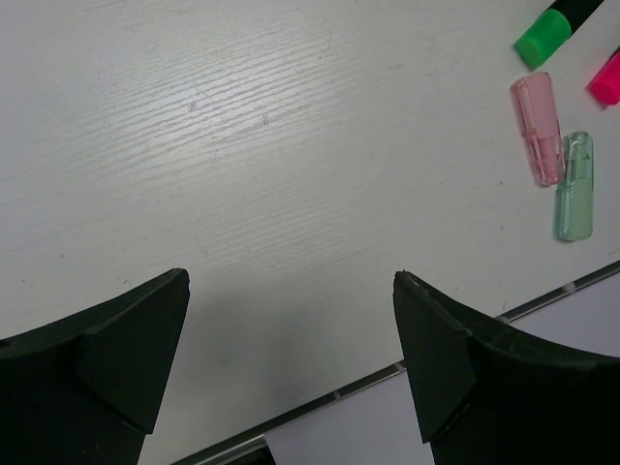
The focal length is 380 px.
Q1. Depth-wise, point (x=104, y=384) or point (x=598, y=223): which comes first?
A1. point (x=104, y=384)

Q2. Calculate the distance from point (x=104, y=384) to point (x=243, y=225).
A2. 179 mm

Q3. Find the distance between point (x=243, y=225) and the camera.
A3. 263 mm

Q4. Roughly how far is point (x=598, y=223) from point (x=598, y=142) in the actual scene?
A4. 66 mm

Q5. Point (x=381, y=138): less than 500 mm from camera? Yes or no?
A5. yes

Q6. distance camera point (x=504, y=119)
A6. 290 mm

